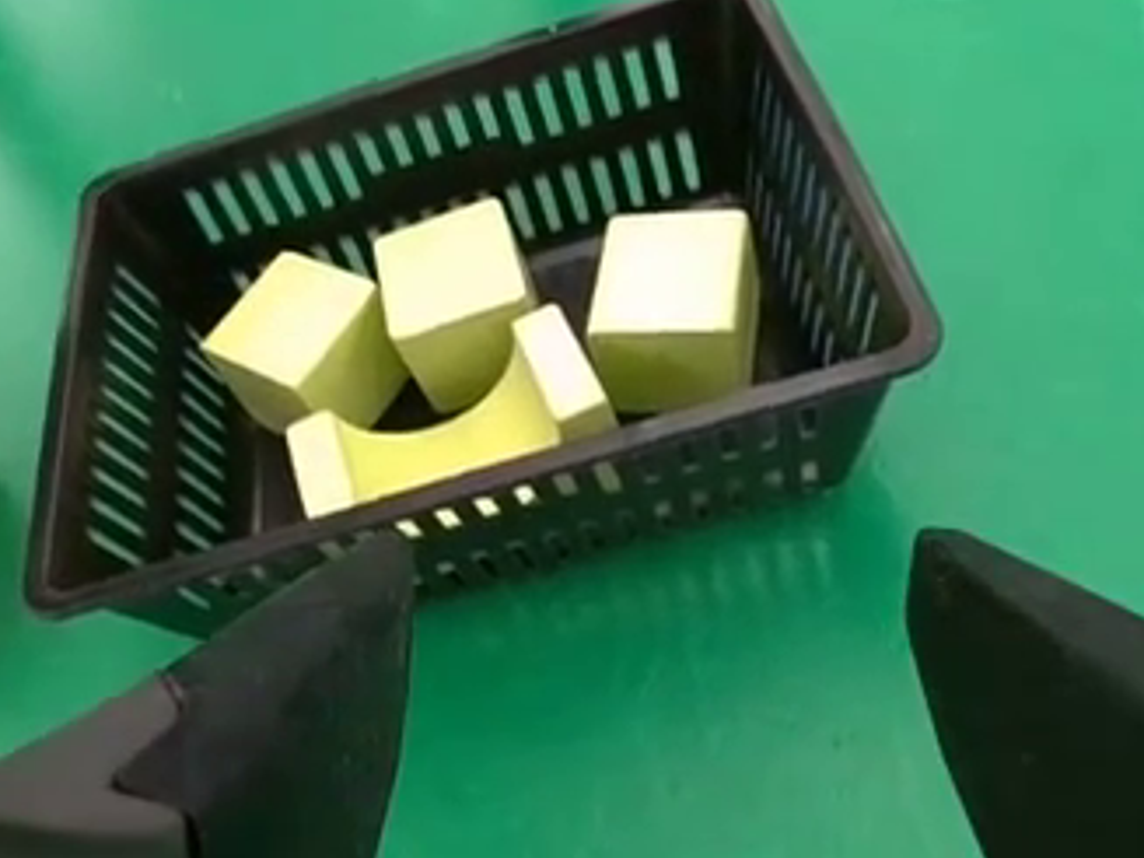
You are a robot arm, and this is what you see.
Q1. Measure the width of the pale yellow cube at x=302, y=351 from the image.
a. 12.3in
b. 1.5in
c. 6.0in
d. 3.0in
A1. b

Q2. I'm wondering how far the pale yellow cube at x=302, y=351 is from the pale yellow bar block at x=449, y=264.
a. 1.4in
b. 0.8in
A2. a

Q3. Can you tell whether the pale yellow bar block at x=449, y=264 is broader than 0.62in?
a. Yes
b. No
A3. a

